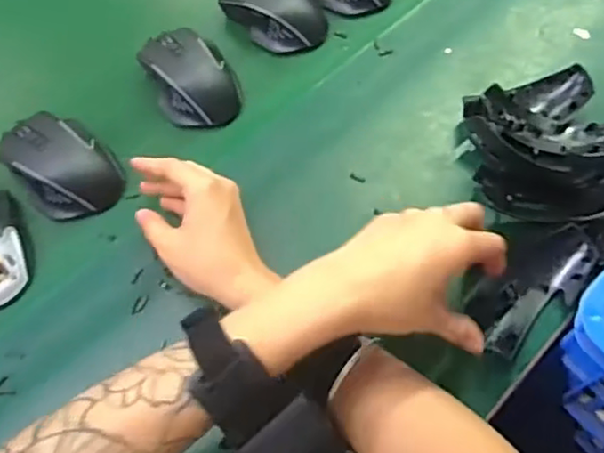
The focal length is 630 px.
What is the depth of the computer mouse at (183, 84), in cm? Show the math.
Edge pixels: (168, 30), (215, 128)
True size ≈ 10.3 cm
Size in the image = √((215 - 168)² + (128 - 30)²) = 109 px
Distance from the camera = focal length · true size / size in the image = 630 · 10.3 / 109 = 59.5 cm
